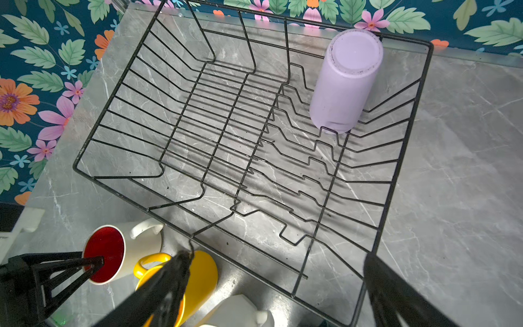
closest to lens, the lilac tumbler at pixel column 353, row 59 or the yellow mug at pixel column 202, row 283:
lilac tumbler
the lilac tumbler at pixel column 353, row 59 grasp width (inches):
2.5
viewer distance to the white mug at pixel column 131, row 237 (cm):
30.2
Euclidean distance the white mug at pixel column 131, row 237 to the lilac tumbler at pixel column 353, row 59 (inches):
16.0
